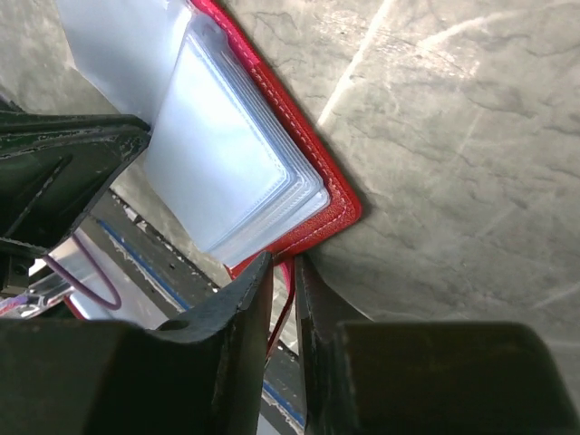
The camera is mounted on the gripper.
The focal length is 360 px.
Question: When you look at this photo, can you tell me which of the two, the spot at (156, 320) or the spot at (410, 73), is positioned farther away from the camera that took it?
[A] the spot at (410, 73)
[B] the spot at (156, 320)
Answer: [B]

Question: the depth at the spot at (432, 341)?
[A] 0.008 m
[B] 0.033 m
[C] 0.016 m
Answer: [B]

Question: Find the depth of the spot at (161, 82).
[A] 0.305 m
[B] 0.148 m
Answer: [B]

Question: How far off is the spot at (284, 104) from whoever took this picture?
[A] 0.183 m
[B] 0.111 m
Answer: [B]

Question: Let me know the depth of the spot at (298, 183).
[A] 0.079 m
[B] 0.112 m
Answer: [B]

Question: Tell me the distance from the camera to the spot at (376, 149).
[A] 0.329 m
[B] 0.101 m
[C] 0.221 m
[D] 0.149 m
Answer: [B]

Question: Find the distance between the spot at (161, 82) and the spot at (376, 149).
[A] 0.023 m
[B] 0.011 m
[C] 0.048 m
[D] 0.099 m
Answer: [D]

